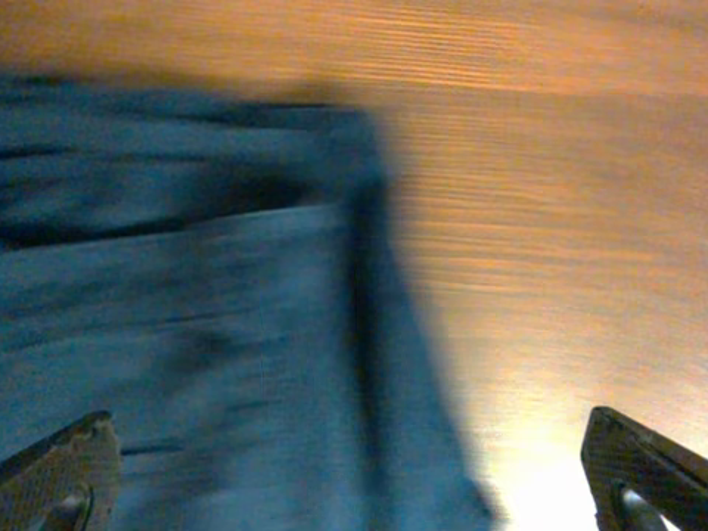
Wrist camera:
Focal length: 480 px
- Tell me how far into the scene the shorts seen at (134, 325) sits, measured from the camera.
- Around 8.8 inches
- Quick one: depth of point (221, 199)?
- Around 9.2 inches
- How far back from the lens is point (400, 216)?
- Around 9.7 inches
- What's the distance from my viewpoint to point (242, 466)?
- Around 9.0 inches
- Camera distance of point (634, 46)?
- Around 9.8 inches
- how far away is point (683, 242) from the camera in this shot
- Around 10.2 inches
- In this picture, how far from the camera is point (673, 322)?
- Around 10.3 inches
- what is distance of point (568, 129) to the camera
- Around 9.8 inches
